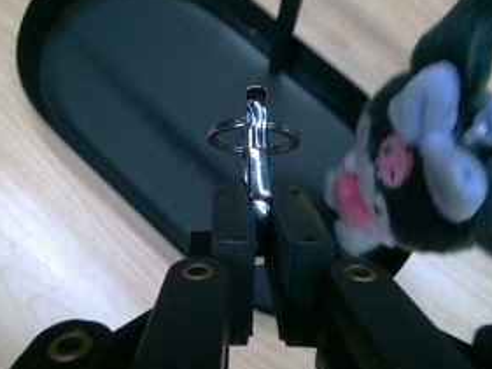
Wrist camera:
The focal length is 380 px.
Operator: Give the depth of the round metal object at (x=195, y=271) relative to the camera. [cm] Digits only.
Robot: 9.0
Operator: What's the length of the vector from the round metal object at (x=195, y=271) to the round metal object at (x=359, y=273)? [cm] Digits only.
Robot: 3.9
